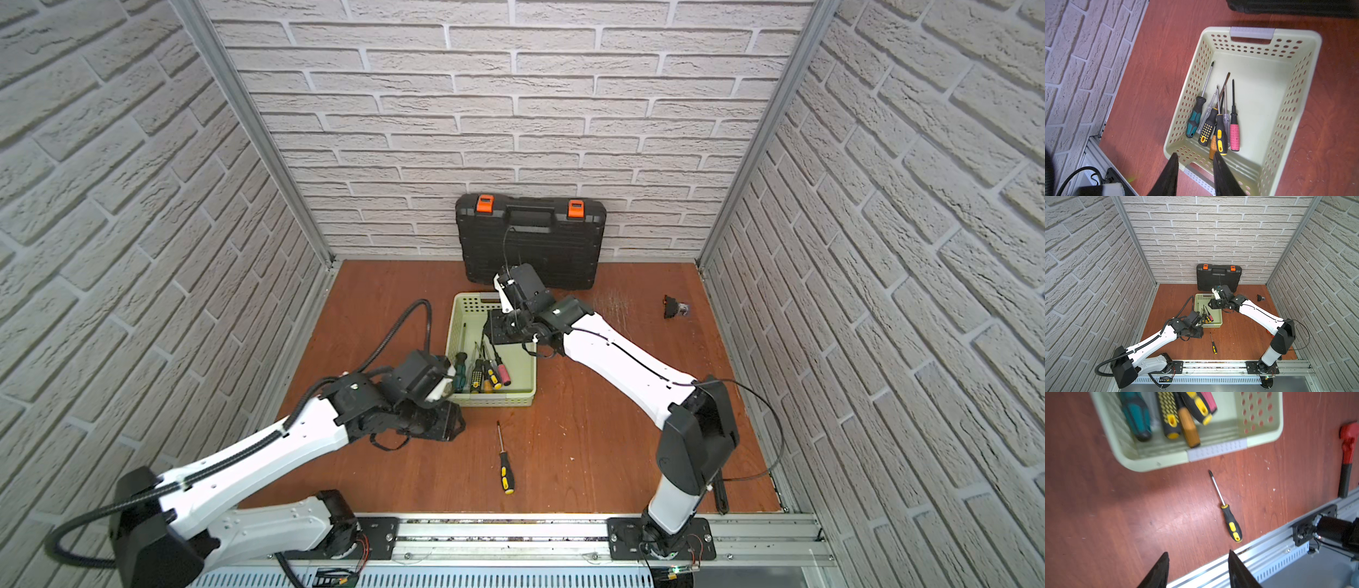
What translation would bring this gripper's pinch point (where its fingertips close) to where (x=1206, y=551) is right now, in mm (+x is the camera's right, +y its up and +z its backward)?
(13, -74, -144)

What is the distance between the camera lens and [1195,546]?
23.0 cm

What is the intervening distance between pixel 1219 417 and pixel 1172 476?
0.136 meters

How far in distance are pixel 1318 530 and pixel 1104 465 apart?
532 millimetres

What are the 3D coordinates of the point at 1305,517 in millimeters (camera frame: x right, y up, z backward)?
(319, -75, -333)

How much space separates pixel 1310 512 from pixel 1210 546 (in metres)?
0.336

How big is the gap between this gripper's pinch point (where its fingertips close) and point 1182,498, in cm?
12.2

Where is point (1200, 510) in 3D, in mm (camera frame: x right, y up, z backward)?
(1, -37, -222)

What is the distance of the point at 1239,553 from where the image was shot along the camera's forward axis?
270 mm

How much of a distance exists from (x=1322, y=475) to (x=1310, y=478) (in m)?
0.055

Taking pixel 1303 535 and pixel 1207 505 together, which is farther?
pixel 1303 535

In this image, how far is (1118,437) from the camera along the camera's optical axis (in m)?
0.106

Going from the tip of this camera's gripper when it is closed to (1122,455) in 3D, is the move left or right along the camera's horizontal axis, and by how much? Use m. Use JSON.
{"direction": "left", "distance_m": 0.072}

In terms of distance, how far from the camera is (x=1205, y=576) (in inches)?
9.74

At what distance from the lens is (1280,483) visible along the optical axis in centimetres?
28.1

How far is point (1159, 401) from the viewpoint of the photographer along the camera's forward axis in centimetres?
15.5

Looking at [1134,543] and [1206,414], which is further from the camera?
[1134,543]

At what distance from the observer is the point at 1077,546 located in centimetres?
16.7

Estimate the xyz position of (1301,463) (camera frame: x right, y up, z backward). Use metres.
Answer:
(0.273, 0.071, -0.295)

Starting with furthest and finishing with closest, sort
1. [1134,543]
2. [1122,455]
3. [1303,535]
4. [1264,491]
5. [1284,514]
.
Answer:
[1303,535] > [1284,514] > [1264,491] > [1134,543] > [1122,455]

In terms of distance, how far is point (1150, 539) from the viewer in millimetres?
199

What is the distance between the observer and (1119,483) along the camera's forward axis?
17.3cm

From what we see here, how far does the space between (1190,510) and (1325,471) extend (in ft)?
1.387

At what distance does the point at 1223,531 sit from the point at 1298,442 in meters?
0.285

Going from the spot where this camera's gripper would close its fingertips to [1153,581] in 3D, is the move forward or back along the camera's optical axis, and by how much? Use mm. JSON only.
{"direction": "back", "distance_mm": 32}

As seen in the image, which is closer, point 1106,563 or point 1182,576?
point 1106,563

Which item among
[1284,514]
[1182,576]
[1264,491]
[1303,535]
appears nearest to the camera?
[1182,576]
